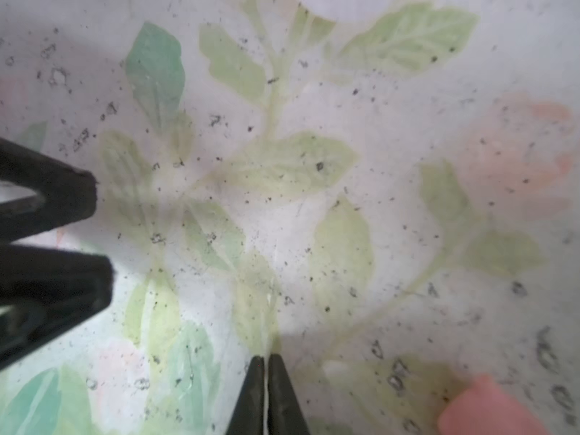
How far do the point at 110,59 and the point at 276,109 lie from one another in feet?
0.30

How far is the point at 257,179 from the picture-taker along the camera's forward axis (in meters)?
0.11

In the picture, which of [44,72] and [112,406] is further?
[44,72]

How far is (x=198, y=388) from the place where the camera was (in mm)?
99

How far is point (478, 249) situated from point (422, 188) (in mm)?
30

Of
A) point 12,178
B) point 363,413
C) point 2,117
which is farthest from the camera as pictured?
point 2,117

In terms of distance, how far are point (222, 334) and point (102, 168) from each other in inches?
3.77

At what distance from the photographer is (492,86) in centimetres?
10.9

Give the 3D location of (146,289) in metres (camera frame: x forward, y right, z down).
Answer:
(0.105, -0.066, 0.031)

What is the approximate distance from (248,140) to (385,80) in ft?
0.21

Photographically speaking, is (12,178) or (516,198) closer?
(12,178)

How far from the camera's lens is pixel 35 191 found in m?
0.07

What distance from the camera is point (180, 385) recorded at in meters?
0.10

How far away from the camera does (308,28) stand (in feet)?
0.38

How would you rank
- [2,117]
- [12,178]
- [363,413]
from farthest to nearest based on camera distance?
[2,117]
[363,413]
[12,178]

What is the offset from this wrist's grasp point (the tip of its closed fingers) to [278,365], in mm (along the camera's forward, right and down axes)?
(-11, 7, -8)

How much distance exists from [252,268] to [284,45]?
3.78 inches

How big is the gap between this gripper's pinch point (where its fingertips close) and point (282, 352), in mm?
12

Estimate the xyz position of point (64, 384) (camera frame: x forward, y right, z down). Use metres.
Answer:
(0.101, -0.107, 0.074)

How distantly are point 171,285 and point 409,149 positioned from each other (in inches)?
4.57

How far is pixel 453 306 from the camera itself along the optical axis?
0.10m

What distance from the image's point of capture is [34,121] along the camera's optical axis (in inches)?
4.61

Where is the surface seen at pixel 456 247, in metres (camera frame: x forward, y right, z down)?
(0.102, 0.064, 0.011)

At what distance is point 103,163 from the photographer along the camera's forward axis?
0.11 m

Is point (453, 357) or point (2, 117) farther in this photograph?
point (2, 117)

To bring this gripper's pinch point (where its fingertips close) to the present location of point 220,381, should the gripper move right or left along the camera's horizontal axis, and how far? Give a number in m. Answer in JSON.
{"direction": "left", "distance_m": 0.019}

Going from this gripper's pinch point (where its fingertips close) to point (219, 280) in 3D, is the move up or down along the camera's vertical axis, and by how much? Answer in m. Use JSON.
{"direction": "up", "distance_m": 0.029}
